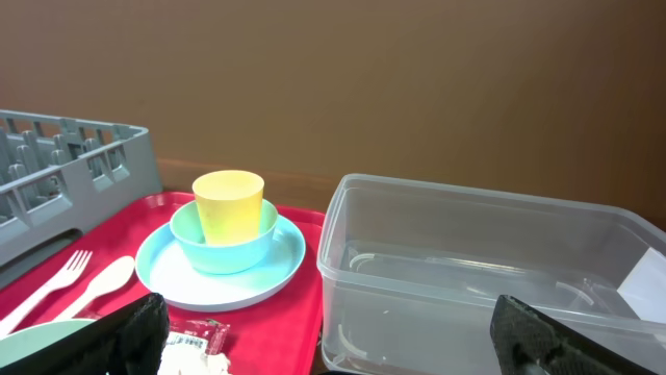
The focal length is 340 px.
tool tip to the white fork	37.5 cm
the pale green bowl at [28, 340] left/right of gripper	left
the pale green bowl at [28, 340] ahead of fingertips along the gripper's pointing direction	9.6 cm
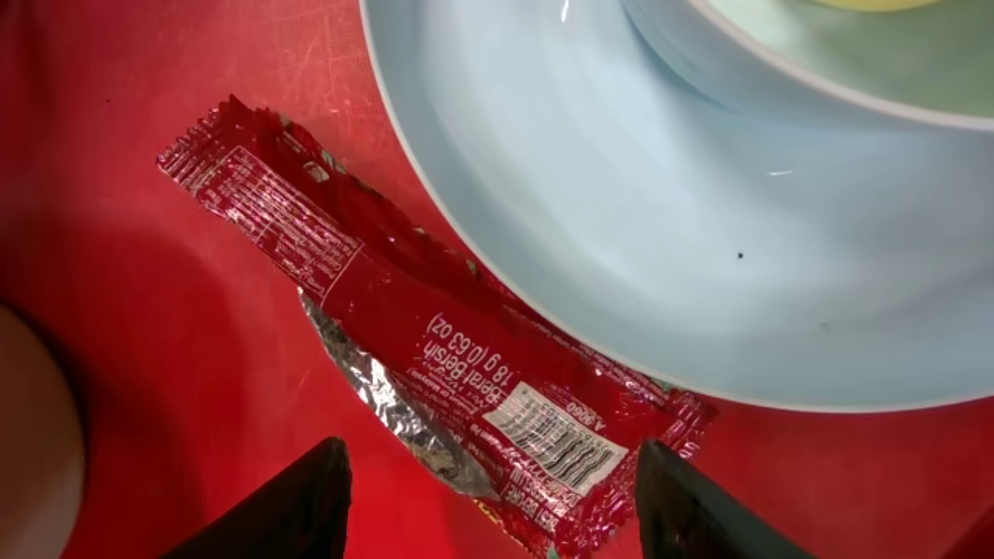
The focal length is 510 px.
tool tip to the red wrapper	2.2 cm
